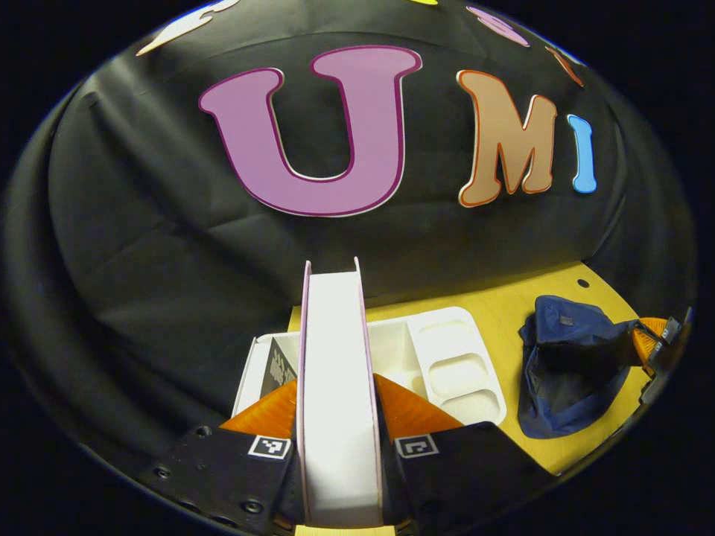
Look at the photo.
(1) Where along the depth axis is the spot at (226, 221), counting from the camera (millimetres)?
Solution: Estimated at 384 millimetres.
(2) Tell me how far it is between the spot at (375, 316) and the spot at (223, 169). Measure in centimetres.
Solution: Straight line: 50.9 centimetres.
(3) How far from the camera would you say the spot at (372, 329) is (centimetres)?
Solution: It's about 35.1 centimetres away.
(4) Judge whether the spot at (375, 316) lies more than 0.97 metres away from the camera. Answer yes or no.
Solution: No
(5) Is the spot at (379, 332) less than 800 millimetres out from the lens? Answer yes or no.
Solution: Yes
